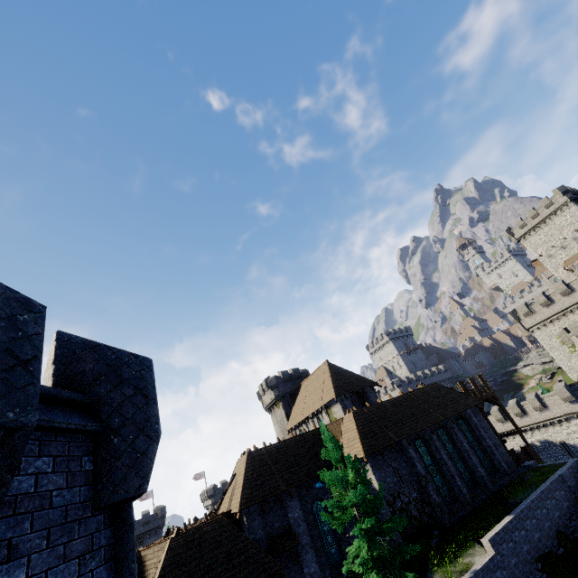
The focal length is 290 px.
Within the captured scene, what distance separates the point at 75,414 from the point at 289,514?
71.8 ft

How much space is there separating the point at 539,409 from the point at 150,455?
5456 cm

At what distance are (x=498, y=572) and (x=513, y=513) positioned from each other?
418 cm

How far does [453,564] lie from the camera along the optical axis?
16.6 meters

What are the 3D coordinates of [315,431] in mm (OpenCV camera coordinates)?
(2384, 12728, 25859)

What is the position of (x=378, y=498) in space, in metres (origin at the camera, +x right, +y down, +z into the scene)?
(4.90, 11.40, 15.76)

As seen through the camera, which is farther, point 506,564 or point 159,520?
point 159,520

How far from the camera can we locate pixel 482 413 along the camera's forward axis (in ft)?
103

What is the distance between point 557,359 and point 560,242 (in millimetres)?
21948

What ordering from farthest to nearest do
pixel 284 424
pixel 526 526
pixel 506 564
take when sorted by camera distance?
pixel 284 424
pixel 526 526
pixel 506 564

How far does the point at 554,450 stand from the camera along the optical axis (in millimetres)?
40250

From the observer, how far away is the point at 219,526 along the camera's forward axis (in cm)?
1703

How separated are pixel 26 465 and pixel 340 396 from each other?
33995 millimetres

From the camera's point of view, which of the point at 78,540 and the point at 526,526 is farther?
the point at 526,526

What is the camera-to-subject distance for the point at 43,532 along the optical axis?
8.47 feet

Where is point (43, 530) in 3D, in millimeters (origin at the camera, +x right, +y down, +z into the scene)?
(-2196, 2163, 2588)

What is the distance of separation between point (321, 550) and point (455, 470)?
12250 mm

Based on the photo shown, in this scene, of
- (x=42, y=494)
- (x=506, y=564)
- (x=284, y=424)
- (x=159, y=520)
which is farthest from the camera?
(x=159, y=520)

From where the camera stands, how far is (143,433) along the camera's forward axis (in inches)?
152

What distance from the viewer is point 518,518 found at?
18.0 m

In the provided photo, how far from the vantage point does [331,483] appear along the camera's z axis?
1619 cm

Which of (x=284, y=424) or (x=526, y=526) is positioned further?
(x=284, y=424)

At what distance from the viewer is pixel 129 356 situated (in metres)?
4.38
